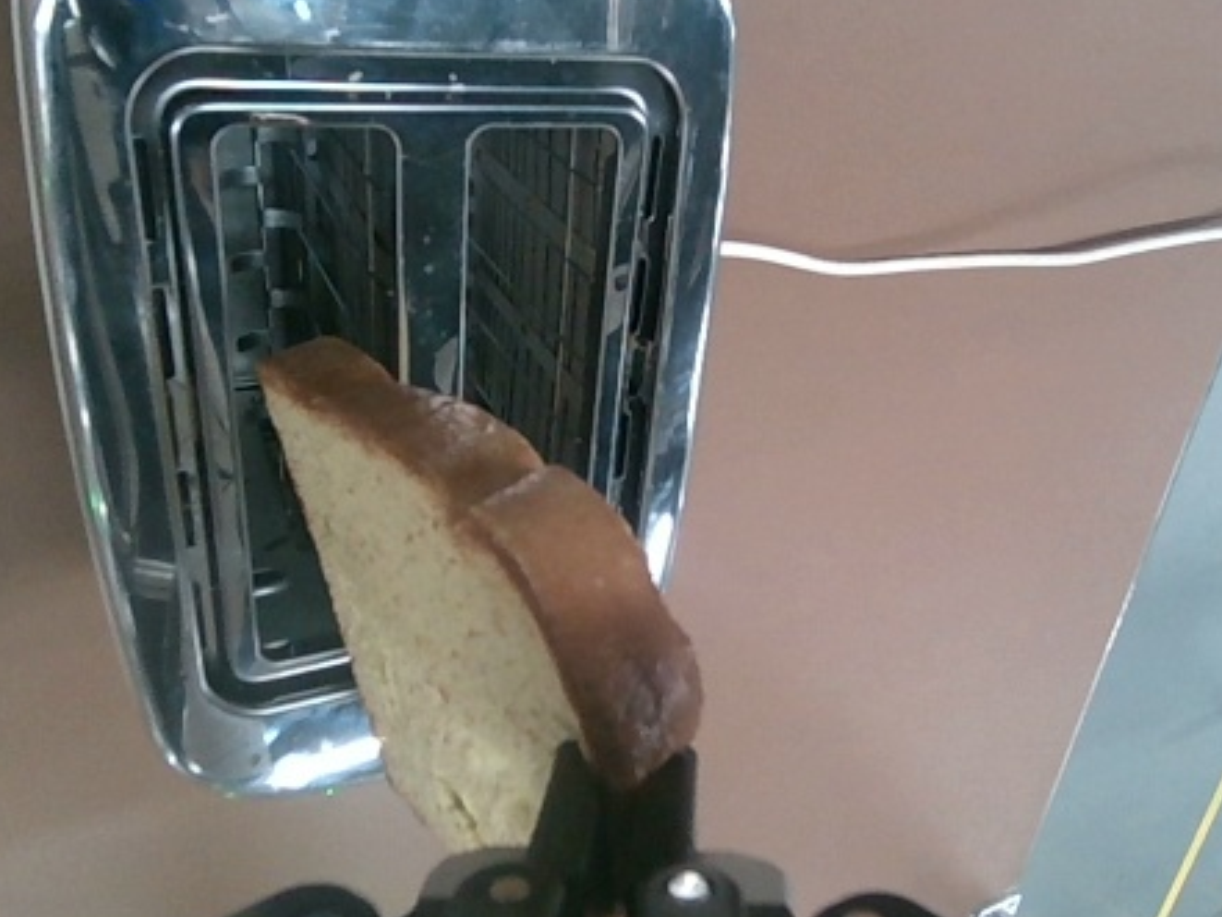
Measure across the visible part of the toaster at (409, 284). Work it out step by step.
Physical size ≈ 15.2 cm
Edges: (48, 314), (713, 259)
Apparent size = √((713 − 48)² + (314 − 259)²) = 667 px
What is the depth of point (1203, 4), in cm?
57.5
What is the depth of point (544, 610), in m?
0.146
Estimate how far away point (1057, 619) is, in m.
0.805
